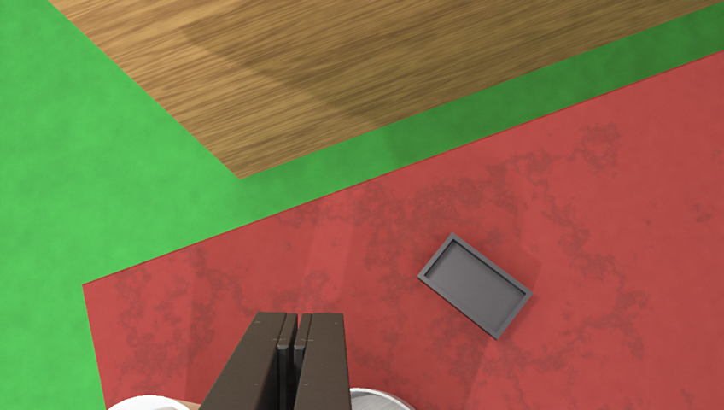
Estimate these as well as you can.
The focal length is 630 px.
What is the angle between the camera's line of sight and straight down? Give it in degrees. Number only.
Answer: 17
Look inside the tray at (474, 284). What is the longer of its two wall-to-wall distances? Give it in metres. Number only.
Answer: 0.061
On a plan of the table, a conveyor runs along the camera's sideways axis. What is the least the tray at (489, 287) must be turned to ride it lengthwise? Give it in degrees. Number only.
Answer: 40
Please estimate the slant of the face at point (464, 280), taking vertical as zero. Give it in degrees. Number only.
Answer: 90
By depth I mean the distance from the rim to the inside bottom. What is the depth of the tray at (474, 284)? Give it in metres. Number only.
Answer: 0.008
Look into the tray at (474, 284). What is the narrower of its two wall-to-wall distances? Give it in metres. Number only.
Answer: 0.033
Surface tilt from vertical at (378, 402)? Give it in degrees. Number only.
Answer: 90
